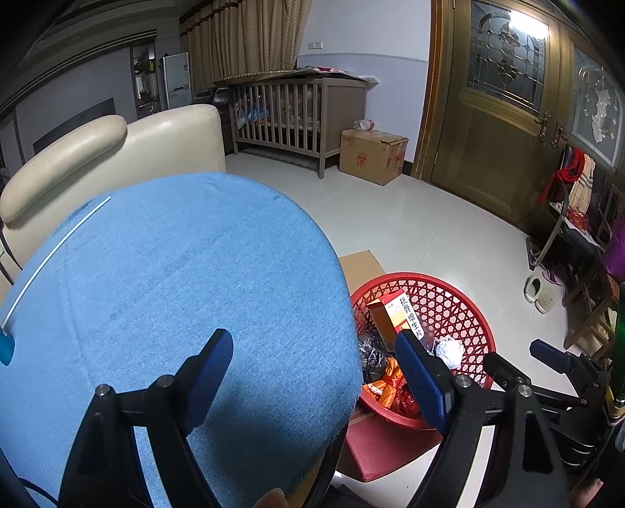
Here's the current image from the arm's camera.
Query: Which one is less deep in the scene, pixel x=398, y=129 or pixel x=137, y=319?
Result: pixel x=137, y=319
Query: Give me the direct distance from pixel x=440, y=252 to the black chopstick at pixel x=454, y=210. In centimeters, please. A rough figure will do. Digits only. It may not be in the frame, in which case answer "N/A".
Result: N/A
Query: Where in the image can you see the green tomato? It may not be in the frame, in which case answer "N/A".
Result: N/A
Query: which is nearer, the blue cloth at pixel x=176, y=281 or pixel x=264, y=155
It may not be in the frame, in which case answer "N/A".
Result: blue cloth at pixel x=176, y=281
